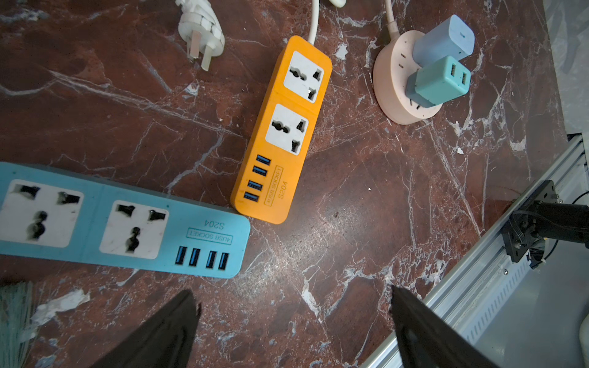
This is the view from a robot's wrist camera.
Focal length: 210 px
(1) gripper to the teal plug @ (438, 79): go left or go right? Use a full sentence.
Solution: In the photo, the teal plug @ (438, 79) is found to the right of the gripper.
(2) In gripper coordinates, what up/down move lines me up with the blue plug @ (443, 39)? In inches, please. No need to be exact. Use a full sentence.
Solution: The TCP, moving up or down in the gripper frame to center on the blue plug @ (443, 39), needs to go 5 inches up.
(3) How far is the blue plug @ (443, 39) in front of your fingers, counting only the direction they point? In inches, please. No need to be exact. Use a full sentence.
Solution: Only counting the approach direction, the blue plug @ (443, 39) is forward of the fingertip plane by 8 inches.
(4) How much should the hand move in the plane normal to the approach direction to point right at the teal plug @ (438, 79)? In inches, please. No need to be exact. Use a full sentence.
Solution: Aligning the claw with the teal plug @ (438, 79) in the end effector's frame takes 6 inches right and 3 inches up.
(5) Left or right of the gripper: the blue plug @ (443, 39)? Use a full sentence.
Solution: Aligning the TCP with the blue plug @ (443, 39) requires a shift to the right.
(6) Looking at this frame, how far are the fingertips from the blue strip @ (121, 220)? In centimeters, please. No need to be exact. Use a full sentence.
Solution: Right now, the blue strip @ (121, 220) is 13 centimeters from the gripper tips.
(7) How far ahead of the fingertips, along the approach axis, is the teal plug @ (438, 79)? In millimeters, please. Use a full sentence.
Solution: Only counting the approach direction, the teal plug @ (438, 79) is forward of the fingertip plane by 167 millimeters.
